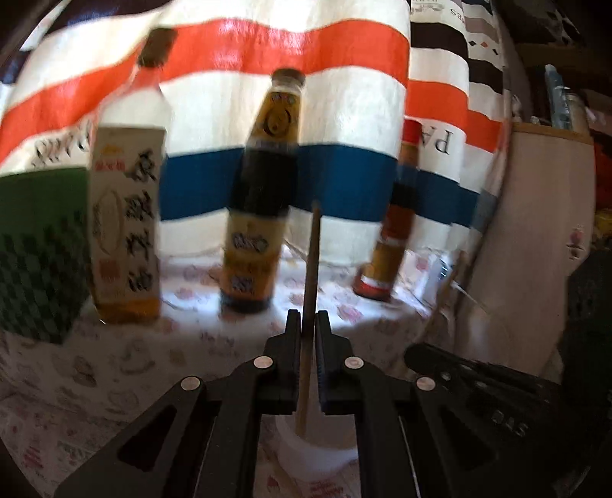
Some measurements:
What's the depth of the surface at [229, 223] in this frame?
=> 8.2 inches
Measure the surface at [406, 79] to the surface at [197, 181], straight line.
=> 8.9 inches
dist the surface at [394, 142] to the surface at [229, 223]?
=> 6.8 inches
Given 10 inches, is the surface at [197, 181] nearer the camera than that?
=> yes
